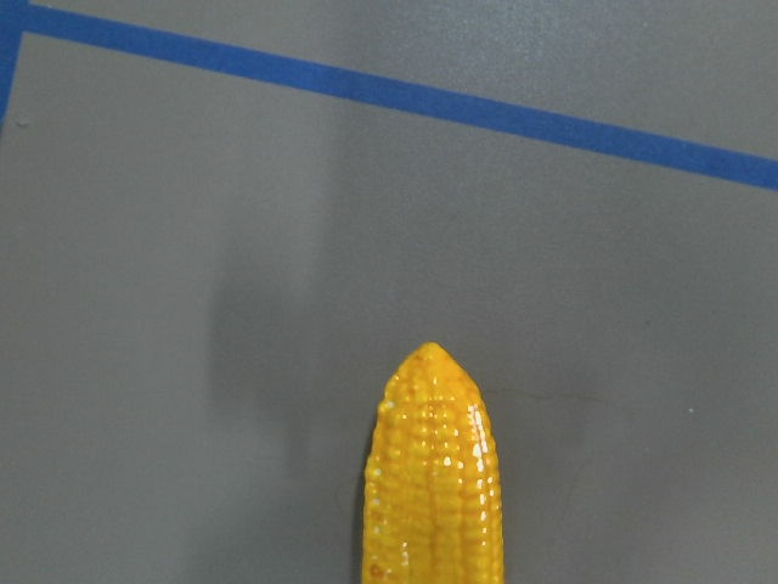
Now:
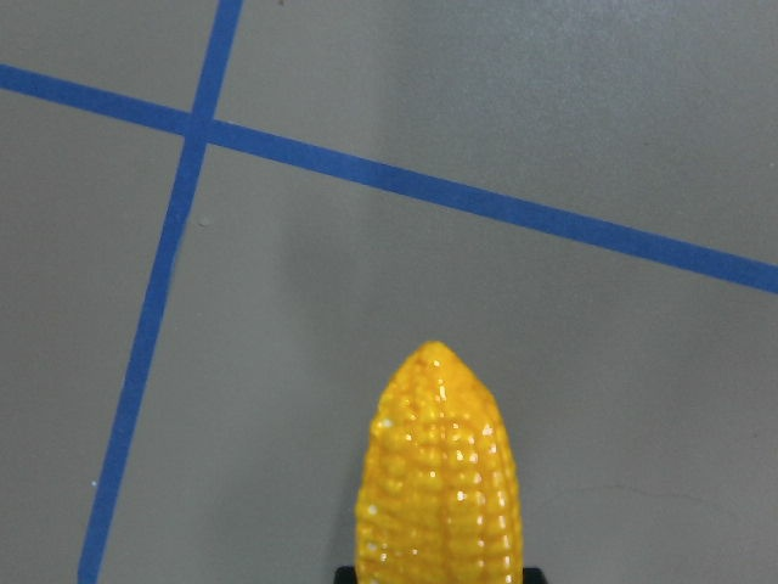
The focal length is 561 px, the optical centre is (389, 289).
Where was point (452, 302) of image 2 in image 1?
[310, 196]
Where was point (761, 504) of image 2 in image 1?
[660, 399]
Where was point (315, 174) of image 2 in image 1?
[147, 59]
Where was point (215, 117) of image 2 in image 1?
[32, 2]
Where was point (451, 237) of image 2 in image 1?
[305, 122]
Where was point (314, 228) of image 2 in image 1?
[149, 120]
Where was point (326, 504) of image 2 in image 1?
[180, 439]
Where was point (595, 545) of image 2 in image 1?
hidden
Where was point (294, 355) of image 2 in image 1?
[135, 269]
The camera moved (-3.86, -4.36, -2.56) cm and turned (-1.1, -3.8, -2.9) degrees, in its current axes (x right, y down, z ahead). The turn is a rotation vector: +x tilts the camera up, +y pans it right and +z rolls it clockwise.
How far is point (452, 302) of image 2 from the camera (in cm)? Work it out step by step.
Same point in image 1: (310, 196)
Lens distortion: small
Without the rotation = (310, 196) rotated by (1.1, 3.8, 2.9) degrees = (352, 183)
Parallax in y = 183 − 302 = -119 px
Pixels from centre = 183 − 289 = -106 px
Depth = (focal length × move down − pixels from centre × move ahead) ÷ parallax = (561 × (-4.36) − (-106) × (-2.56)) ÷ (-119) = (-2445.96 − 271.36) ÷ (-119) = -2717.32 ÷ (-119) = 22.8 cm
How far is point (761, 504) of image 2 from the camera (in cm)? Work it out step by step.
Same point in image 1: (660, 399)
Lens distortion: small
Without the rotation = (660, 399) rotated by (1.1, 3.8, 2.9) degrees = (700, 406)
Parallax in y = 406 − 504 = -98 px
Pixels from centre = 406 − 289 = 117 px
Depth = (focal length × move down − pixels from centre × move ahead) ÷ parallax = (561 × (-4.36) − 117 × (-2.56)) ÷ (-98) = (-2445.96 − (-299.52)) ÷ (-98) = -2146.44 ÷ (-98) = 21.9 cm
